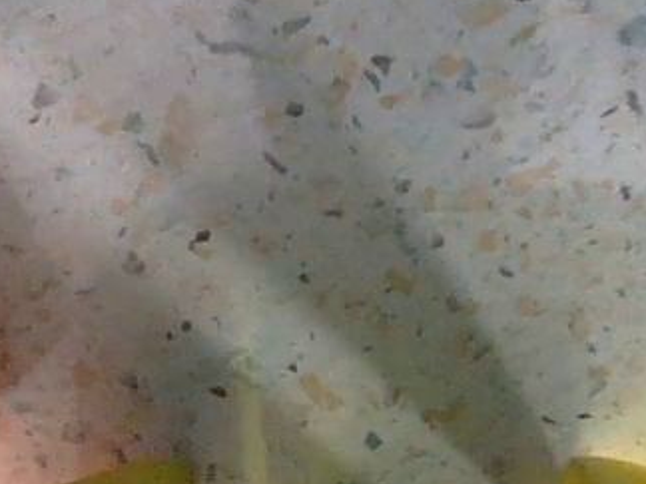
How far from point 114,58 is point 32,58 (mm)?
9 mm

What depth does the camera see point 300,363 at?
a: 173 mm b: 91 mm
b: 91 mm

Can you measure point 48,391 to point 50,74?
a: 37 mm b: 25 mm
a: 37 mm

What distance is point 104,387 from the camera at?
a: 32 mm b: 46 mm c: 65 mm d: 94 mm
d: 94 mm

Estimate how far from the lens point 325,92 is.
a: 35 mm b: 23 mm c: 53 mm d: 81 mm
d: 81 mm

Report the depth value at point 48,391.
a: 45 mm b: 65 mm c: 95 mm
c: 95 mm

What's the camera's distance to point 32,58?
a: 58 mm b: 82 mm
b: 82 mm

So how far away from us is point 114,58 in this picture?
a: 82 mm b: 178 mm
a: 82 mm

